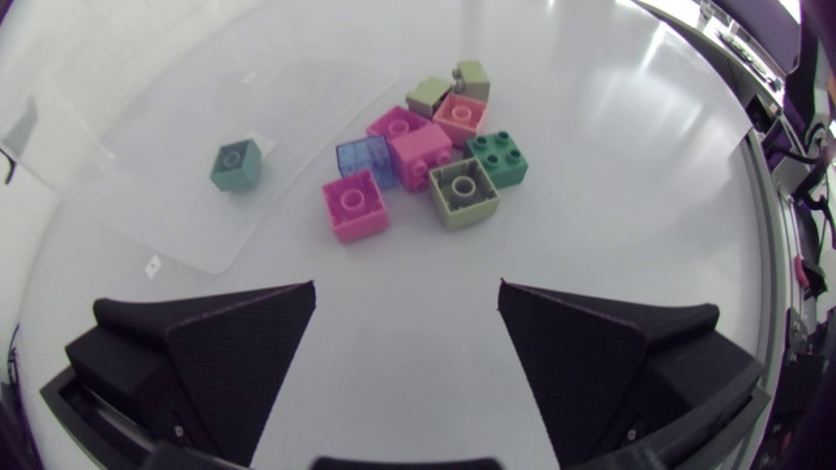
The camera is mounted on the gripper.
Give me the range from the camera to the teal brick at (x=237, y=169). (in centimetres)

18.8 centimetres

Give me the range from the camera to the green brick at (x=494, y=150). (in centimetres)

17.9 centimetres

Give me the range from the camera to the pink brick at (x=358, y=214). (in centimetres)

16.5 centimetres

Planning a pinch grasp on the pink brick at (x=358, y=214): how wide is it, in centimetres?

3.1 centimetres

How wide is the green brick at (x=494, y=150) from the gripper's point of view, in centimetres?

4.1 centimetres

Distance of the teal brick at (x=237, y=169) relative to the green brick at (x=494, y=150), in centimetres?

17.8 centimetres

